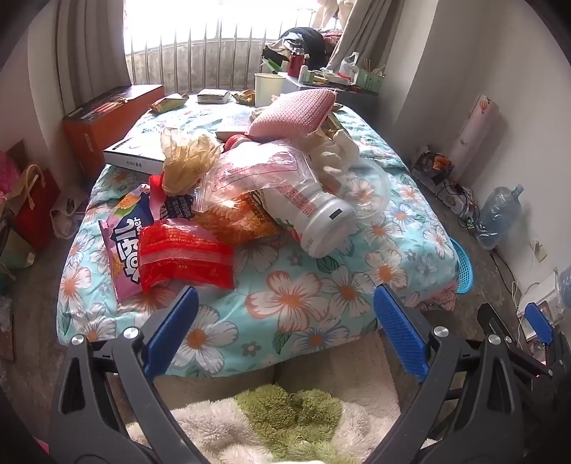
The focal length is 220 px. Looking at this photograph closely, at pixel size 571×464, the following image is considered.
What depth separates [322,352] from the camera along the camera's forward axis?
24.7 cm

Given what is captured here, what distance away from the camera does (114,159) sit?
0.26 m

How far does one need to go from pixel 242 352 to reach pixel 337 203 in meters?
0.17

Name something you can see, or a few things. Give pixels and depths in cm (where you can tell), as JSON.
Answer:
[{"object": "clear plastic cup", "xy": [368, 193]}, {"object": "pink snack bag", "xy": [123, 243], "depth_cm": 19.5}, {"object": "clear plastic bag", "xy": [257, 171]}, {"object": "pink cushion", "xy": [293, 111], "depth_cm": 23.8}, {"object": "orange box", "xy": [107, 118]}, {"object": "red wrapper", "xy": [184, 255], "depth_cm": 18.0}]

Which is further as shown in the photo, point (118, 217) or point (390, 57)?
point (390, 57)

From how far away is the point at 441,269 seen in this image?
26.0 centimetres

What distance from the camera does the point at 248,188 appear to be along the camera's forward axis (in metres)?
0.20

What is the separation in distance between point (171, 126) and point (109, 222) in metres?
0.27

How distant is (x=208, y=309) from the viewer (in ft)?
0.61

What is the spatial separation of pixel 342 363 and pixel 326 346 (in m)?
0.06

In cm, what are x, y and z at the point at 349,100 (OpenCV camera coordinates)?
(36.5, -74.4, 110.6)

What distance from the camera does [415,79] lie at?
0.95 m

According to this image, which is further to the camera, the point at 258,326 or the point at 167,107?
the point at 167,107

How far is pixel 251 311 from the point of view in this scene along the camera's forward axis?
0.19 metres

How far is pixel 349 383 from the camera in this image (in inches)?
8.49

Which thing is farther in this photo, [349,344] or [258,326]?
[349,344]

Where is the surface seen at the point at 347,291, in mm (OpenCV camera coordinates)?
(64, 68, 221)

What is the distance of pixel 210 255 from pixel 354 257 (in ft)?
0.54
